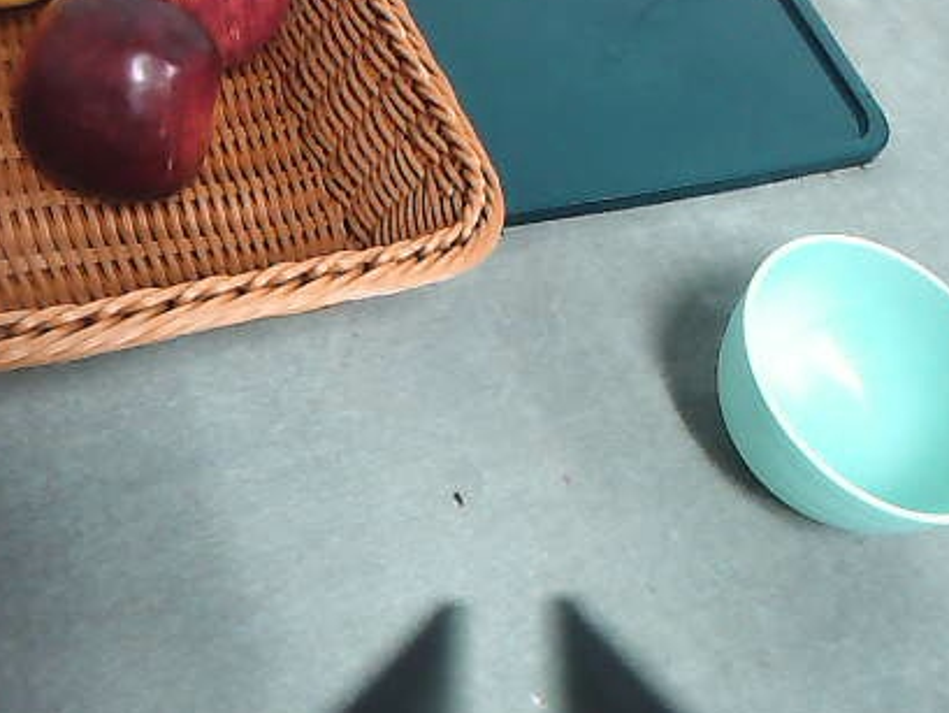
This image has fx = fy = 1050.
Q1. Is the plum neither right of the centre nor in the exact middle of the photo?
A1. yes

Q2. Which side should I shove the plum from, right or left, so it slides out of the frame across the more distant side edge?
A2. left

